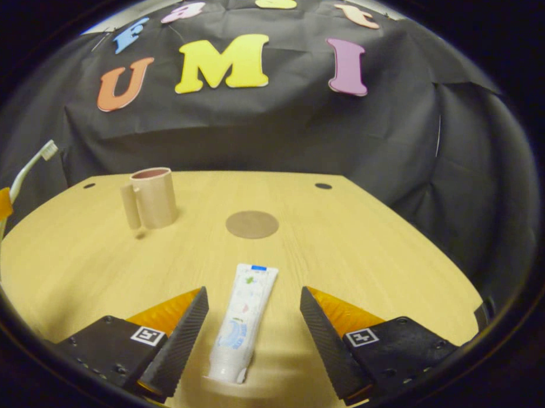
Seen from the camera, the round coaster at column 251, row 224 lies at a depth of 327 mm.
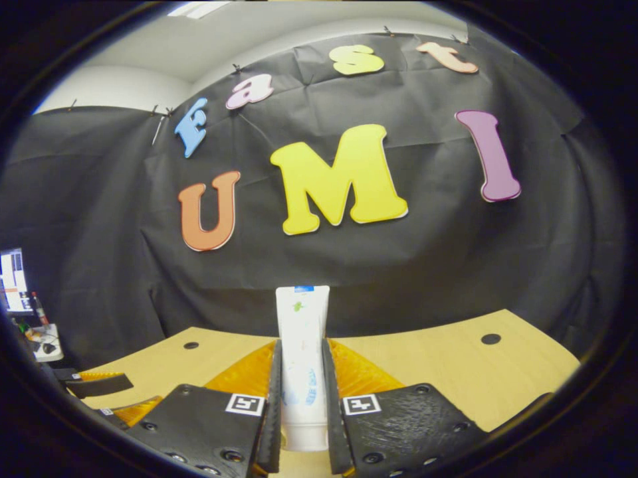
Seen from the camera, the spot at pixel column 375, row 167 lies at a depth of 536 mm.
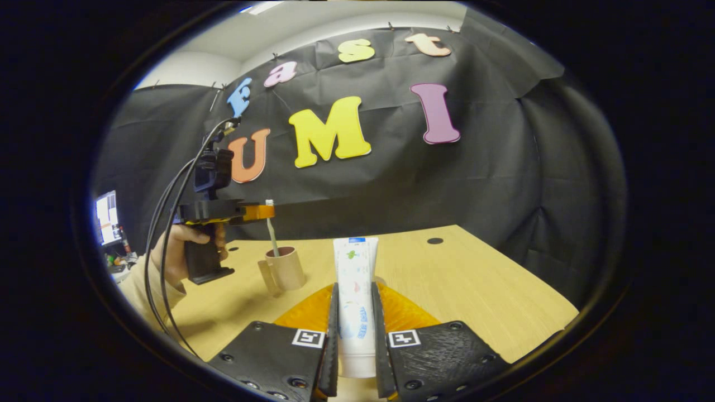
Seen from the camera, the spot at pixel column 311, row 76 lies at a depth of 689 mm.
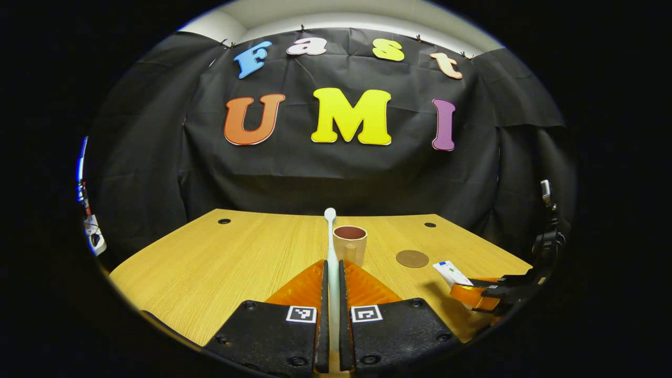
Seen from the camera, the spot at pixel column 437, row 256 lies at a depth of 362 mm.
